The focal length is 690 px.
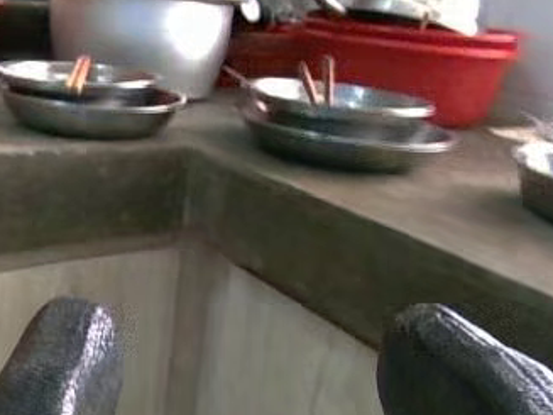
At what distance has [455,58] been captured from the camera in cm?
80.1

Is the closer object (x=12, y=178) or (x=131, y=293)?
(x=12, y=178)

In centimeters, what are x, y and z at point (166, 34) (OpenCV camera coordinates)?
(-11.7, -18.0, 73.1)

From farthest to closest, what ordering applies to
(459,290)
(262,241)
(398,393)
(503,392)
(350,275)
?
(262,241)
(350,275)
(459,290)
(398,393)
(503,392)

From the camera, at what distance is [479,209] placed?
0.49 meters

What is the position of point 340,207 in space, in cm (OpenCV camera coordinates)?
(3.9, 0.1, 44.7)

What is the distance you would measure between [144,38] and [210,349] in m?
0.33

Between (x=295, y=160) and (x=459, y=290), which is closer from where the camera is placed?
(x=459, y=290)

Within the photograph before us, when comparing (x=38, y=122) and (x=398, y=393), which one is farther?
(x=38, y=122)

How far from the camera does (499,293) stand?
0.37 metres

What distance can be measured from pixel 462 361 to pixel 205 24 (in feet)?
2.31

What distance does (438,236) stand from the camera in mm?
412

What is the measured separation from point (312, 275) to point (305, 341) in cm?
7.0

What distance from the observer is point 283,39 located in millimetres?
893

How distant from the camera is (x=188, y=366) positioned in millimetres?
633

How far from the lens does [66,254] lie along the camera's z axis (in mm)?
513

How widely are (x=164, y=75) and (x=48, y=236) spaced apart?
1.001 feet

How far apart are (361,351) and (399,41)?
1.400 ft

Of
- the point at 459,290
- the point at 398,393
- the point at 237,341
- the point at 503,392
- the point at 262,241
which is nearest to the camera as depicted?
the point at 503,392

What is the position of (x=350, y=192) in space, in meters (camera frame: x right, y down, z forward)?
(0.049, -0.010, 0.482)

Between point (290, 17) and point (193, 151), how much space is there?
38.8 cm

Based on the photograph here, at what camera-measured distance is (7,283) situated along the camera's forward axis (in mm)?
488

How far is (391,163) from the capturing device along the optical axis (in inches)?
21.84
